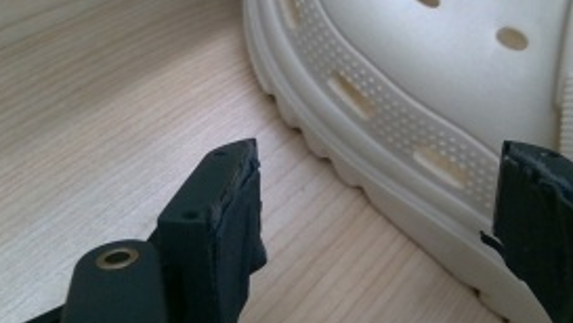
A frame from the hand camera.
Q: distance from camera to the surface at (485, 242) (cm)? Round it.
A: 14
Q: Which is further into the scene, the surface at (550, 128) or the surface at (74, 124)?
A: surface at (74, 124)
Q: Estimate depth: the surface at (221, 120). Give it in cm. Round it.
A: 17
Q: Range to the surface at (15, 284) (cm)? Round it.
A: 14
Q: For this image, is the camera closer to the surface at (135, 84) or not, when compared with the surface at (378, 38)? Write 1 for yes and 0 for no.
A: 0
Q: Quick check: how far is the surface at (485, 242) from the surface at (378, 38) (cm)? Round it.
A: 7
